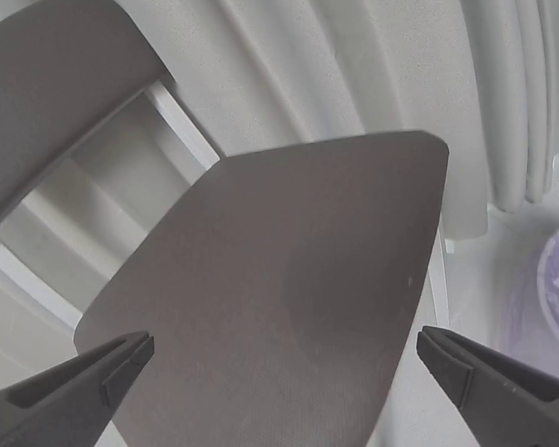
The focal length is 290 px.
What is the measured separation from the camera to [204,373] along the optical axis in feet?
0.66

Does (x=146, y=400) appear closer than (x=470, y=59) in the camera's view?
Yes

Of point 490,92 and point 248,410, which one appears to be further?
point 490,92

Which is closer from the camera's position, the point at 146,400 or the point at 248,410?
the point at 248,410

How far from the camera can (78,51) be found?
298 millimetres

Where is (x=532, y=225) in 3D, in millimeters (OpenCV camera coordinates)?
(601, 19, 553)

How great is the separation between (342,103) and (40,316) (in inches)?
24.18

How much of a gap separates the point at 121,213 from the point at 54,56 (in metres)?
0.26

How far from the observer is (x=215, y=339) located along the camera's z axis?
0.22 m

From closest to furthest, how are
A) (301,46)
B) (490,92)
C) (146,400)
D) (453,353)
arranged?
(453,353), (146,400), (301,46), (490,92)

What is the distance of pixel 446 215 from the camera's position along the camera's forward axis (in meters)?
0.58

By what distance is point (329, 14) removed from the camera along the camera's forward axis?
11.16 inches

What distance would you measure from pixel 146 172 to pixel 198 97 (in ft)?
0.54

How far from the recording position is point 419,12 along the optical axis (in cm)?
31.7

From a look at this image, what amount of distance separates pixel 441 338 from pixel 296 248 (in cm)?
17.0

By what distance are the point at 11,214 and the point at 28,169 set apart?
182 mm

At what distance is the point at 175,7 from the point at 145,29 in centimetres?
6.7

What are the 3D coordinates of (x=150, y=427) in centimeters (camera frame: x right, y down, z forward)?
(-9.6, 15.7, 18.4)

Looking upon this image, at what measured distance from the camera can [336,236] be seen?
0.23 m

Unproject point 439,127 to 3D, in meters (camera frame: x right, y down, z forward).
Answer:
(0.278, -0.161, 0.440)

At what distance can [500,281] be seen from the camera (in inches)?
20.51

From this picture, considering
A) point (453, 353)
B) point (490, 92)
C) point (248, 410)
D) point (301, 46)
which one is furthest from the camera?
point (490, 92)

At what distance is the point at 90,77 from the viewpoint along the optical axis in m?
0.32
